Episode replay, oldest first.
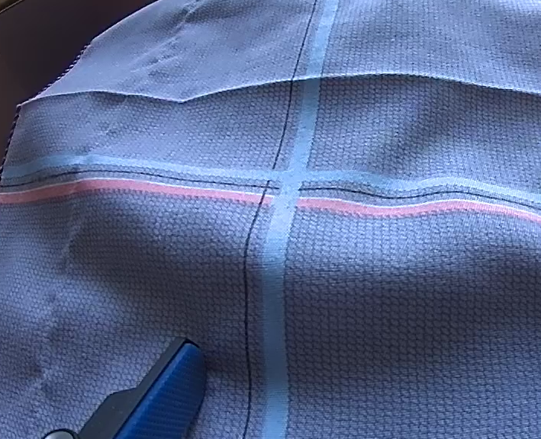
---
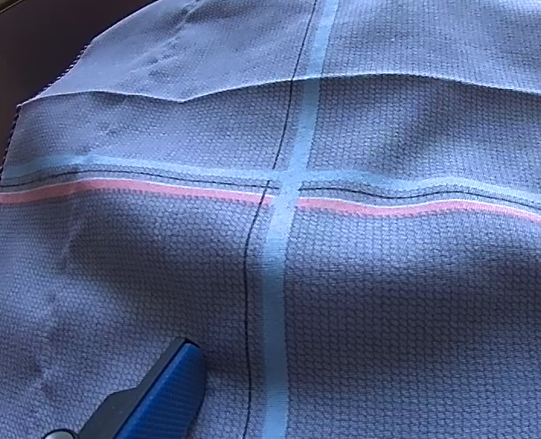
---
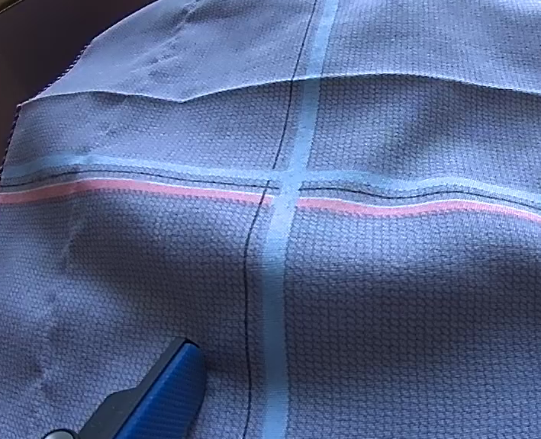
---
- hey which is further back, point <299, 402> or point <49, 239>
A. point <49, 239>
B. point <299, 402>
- A
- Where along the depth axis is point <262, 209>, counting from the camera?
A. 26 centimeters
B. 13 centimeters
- B
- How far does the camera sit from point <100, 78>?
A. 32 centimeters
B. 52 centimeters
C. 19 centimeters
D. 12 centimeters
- C
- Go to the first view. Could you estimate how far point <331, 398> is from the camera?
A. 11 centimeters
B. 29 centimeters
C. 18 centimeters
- A
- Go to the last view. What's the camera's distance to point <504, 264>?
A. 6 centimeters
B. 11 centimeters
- B
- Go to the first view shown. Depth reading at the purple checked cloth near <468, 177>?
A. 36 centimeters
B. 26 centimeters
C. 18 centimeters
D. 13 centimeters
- D
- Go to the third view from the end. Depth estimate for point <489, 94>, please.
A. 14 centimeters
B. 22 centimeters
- A
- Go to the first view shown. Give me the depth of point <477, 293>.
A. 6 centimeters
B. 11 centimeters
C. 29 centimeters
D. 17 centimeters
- B
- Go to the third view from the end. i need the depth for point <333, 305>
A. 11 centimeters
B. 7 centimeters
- A
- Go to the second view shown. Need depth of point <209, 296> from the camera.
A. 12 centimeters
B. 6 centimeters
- A
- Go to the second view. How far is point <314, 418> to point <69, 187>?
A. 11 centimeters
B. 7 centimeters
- A
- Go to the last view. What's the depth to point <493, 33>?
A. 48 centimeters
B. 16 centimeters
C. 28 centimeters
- B
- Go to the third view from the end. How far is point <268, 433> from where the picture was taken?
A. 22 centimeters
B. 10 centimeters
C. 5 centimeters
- B
